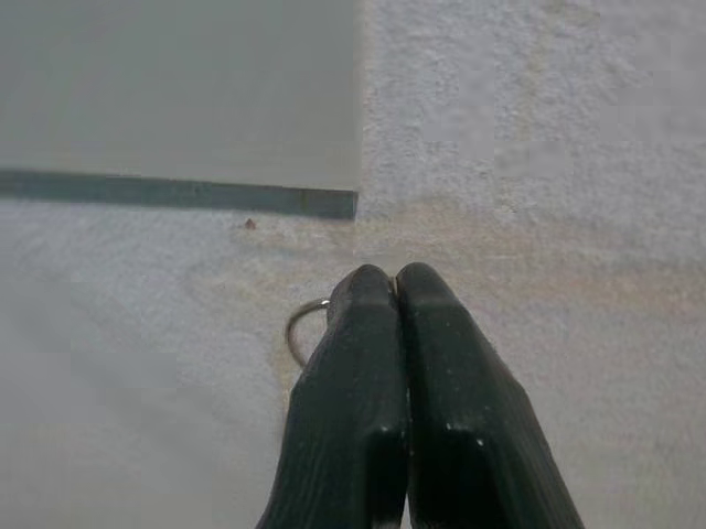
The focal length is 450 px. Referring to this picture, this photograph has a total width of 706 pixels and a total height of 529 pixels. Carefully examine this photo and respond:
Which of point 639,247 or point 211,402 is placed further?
point 211,402

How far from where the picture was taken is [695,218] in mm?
111

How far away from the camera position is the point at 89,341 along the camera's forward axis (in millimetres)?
182

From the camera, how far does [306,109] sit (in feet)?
0.367

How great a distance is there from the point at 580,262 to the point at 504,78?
55 millimetres

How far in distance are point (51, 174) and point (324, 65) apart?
0.308ft

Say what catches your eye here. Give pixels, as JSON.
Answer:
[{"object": "thin metal key ring", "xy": [295, 330]}]

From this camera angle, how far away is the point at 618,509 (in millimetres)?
174

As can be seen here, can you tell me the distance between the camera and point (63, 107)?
122 mm

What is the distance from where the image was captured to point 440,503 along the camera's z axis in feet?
0.198

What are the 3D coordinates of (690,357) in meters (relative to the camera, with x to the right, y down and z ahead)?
(0.100, 0.029, 0.132)

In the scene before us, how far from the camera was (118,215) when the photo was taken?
0.142 m

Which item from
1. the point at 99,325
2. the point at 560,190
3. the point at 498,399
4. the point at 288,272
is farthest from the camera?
the point at 99,325

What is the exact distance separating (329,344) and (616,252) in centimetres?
9.1

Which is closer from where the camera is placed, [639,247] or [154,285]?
[639,247]

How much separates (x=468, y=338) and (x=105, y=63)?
4.37 inches

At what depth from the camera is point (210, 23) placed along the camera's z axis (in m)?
0.104

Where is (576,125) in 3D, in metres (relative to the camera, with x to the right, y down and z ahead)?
(0.053, -0.032, 0.105)
